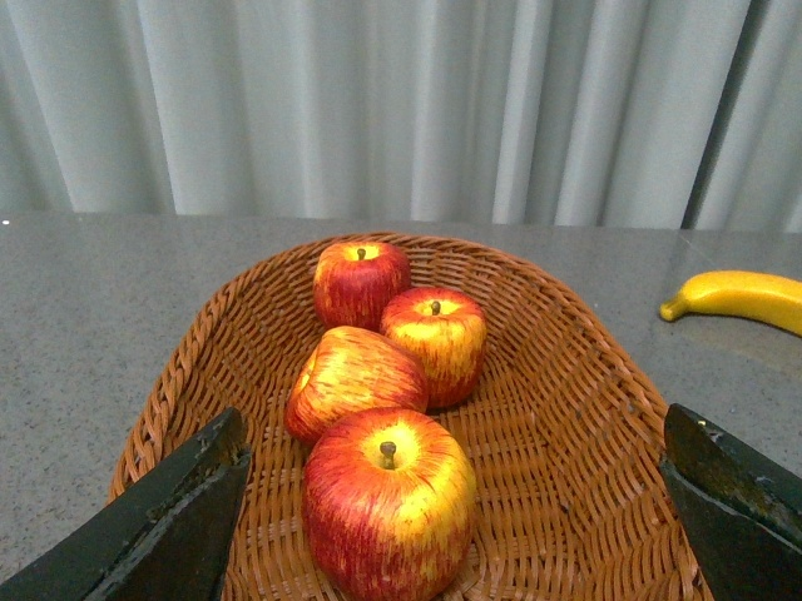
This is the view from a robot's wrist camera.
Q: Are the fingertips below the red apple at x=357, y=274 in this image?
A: Yes.
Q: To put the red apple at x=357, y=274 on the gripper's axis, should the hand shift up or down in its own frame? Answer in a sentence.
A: For pointing at the red apple at x=357, y=274, the required vertical shift in the end effector's frame is down.
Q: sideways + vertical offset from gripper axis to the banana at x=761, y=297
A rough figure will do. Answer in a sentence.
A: The in-plane displacement from the gripper axis to the banana at x=761, y=297 amounts to 30 cm to the right and 13 cm down.
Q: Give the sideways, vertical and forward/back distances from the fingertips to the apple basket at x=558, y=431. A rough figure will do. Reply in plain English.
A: To get to the apple basket at x=558, y=431: 8 cm to the right, 13 cm down and 13 cm forward.
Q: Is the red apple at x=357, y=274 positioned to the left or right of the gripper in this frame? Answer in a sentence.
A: For the red apple at x=357, y=274, it's left.
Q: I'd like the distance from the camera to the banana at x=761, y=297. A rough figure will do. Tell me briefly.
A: Somewhere near 42 cm.
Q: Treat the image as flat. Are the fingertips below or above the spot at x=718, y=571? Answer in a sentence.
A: In the image, the fingertips are above the spot at x=718, y=571.
